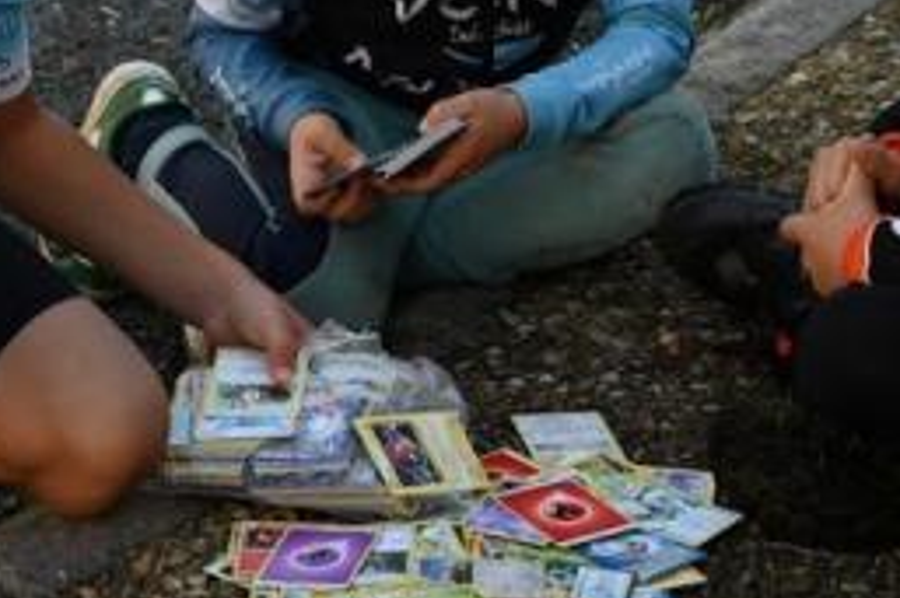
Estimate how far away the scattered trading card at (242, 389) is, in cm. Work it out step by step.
Endpoints: (186, 384), (297, 384)
True size ≈ 14.5 cm
Size in the image = 297 - 186 = 111 px
Focal length ≈ 2970 px
Distance from the camera = focal length · true size / size in the image = 2970 · 14.5 / 111 = 388.0 cm
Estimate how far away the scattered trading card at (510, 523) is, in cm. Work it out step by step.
Endpoints: (478, 500), (538, 546)
True size ≈ 9.5 cm
Size in the image = √((538 - 478)² + (546 - 500)²) = 76 px
Distance from the camera = focal length · true size / size in the image = 2970 · 9.5 / 76 = 371.2 cm
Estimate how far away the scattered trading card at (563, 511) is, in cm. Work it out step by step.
Endpoints: (495, 499), (630, 524)
True size ≈ 17.3 cm
Size in the image = √((630 - 495)² + (524 - 499)²) = 137 px
Distance from the camera = focal length · true size / size in the image = 2970 · 17.3 / 137 = 375.0 cm
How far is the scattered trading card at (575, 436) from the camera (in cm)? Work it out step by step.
Endpoints: (520, 442), (617, 438)
True size ≈ 13.0 cm
Size in the image = √((617 - 520)² + (442 - 438)²) = 97 px
Distance from the camera = focal length · true size / size in the image = 2970 · 13.0 / 97 = 398.0 cm
